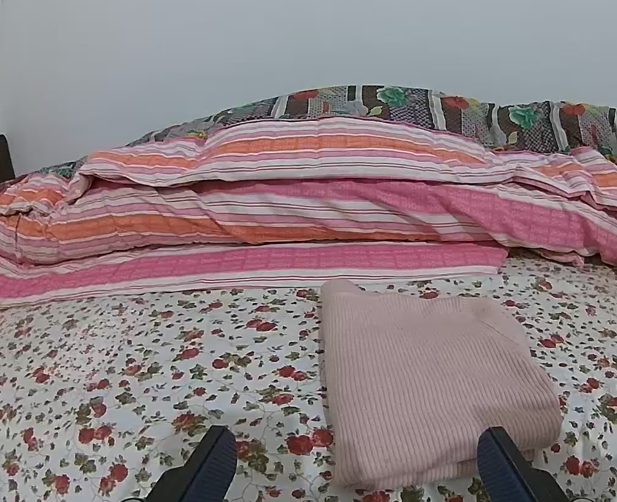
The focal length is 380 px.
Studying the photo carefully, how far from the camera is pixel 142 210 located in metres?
0.62

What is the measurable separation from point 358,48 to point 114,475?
0.85 meters

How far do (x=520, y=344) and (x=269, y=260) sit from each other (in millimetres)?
401

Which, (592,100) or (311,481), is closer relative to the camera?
(311,481)

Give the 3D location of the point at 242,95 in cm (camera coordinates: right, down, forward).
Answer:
(-16.0, -36.5, 82.4)

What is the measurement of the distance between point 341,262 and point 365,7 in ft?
1.92

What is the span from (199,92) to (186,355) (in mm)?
668

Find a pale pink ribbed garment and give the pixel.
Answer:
(427, 378)

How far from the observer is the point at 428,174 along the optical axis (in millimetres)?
582

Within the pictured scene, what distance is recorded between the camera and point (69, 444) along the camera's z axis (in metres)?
0.29

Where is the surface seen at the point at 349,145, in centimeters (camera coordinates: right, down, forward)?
(6.2, -17.5, 60.5)

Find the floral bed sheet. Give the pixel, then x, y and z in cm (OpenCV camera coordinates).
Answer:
(116, 396), at (-21.8, 14.7, 35.8)

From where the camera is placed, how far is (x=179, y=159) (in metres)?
0.64

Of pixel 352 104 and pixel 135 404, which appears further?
pixel 352 104

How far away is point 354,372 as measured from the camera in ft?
1.05

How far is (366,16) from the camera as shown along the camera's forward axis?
719 mm

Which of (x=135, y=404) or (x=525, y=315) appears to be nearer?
(x=135, y=404)

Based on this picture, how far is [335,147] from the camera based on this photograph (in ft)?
1.98

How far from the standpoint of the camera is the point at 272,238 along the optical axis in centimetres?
63.5
